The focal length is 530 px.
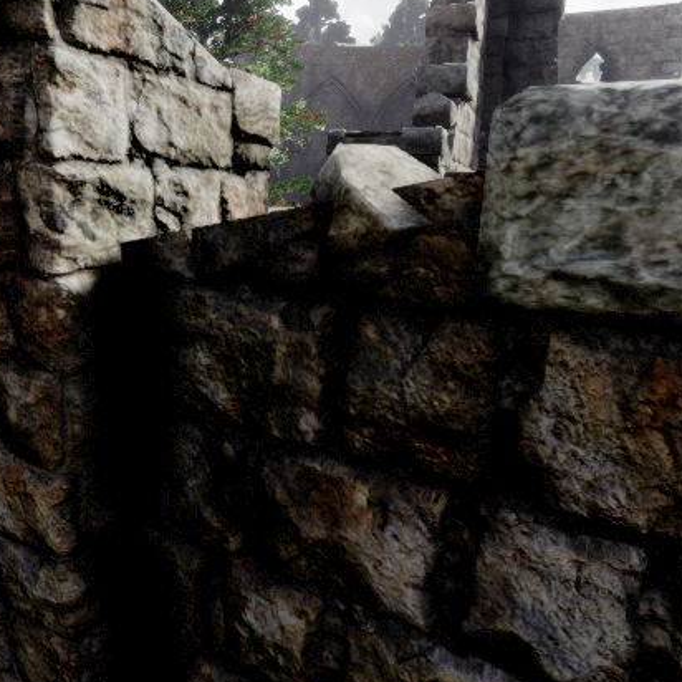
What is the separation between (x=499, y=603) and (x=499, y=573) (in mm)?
88

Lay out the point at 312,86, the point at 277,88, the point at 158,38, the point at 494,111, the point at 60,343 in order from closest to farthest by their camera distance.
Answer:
1. the point at 494,111
2. the point at 60,343
3. the point at 158,38
4. the point at 277,88
5. the point at 312,86

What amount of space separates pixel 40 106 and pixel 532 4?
35.4 feet

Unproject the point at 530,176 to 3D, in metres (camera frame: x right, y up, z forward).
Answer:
(0.41, 0.36, 1.17)

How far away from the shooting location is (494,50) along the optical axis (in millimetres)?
9811

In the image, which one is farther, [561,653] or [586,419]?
[561,653]

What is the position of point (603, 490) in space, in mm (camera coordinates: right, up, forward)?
(616, -350, 1354)

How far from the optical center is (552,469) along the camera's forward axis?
1.39 m

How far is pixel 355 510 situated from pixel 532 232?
939 mm

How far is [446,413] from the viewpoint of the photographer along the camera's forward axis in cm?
145

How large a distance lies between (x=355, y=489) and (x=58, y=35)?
1.57m

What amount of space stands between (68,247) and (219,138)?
891mm

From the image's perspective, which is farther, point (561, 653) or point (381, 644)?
point (381, 644)

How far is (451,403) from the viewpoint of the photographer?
1443 mm

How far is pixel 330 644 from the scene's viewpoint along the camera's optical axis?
1.78 meters

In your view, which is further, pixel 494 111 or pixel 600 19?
pixel 600 19

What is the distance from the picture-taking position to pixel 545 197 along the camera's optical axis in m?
1.17

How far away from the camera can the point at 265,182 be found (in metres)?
2.55

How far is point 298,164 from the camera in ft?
88.6

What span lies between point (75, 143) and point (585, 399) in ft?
5.15

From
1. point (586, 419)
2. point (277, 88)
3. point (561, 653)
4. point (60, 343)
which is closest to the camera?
point (586, 419)

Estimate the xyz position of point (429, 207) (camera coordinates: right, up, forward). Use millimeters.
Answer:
(218, 341, 1343)

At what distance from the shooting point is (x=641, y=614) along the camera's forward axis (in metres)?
1.39
